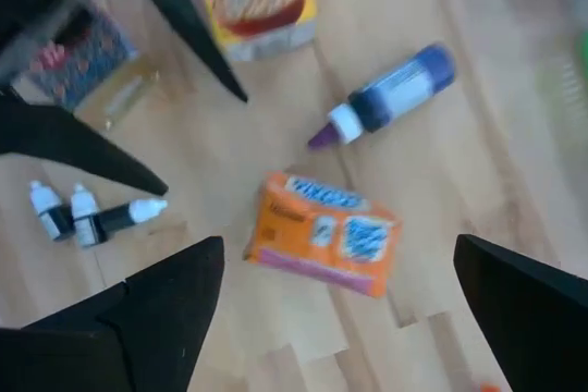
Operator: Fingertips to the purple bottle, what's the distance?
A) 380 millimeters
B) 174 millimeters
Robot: B
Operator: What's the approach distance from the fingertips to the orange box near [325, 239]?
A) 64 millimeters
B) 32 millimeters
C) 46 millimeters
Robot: C
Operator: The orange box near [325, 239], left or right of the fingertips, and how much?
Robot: 6 millimeters left
